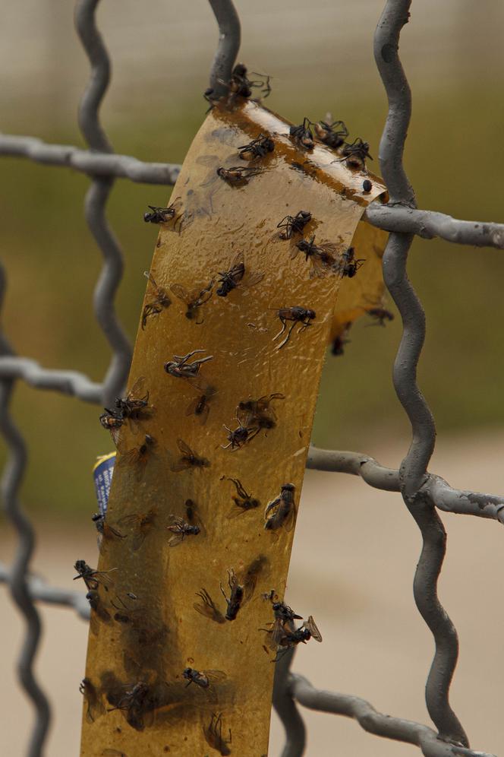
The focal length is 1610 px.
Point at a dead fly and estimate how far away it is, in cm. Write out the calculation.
Pixel: (241, 587)
Edges: (225, 616), (260, 555)
Size in the image = √((260 - 225)² + (616 - 555)²) = 70 px
Real size ≈ 1.0 cm
Distance from the camera = focal length × real size / size in the image = 1610 × 1.0 / 70 = 23.0 cm
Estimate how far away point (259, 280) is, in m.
0.228
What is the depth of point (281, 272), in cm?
22.8
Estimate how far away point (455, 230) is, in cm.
21.7
